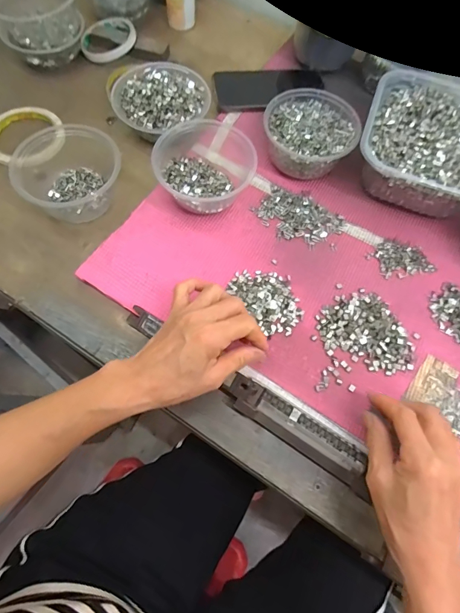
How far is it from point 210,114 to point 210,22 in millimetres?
219

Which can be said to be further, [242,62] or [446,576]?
[242,62]

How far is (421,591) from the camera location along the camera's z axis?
0.274 meters

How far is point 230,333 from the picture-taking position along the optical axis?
322 millimetres

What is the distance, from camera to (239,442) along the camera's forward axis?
37.5cm

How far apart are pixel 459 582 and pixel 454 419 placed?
144 millimetres

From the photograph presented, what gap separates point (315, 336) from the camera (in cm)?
40.3

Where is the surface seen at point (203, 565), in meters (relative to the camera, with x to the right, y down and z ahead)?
(-0.036, 0.352, 0.535)

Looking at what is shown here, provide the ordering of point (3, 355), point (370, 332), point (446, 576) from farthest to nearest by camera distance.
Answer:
1. point (3, 355)
2. point (370, 332)
3. point (446, 576)

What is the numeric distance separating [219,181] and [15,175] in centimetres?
23.0

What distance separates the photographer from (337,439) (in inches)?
14.10

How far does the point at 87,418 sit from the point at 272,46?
1.975ft

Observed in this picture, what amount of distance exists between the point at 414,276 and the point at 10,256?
466mm

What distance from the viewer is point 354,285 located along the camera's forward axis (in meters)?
0.428

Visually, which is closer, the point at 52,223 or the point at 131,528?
the point at 52,223

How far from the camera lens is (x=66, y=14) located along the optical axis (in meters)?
0.493

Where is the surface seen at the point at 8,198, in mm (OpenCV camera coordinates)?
(-267, -131, 438)

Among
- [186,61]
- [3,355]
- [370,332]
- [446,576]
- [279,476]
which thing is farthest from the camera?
[3,355]

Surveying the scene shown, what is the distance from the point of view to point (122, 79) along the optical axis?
0.461 metres

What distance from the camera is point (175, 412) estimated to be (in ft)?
1.227

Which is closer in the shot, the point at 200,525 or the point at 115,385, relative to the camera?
the point at 115,385

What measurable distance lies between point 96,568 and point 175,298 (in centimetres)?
37.3

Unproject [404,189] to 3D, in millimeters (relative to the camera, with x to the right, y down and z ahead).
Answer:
(200, -135, 424)
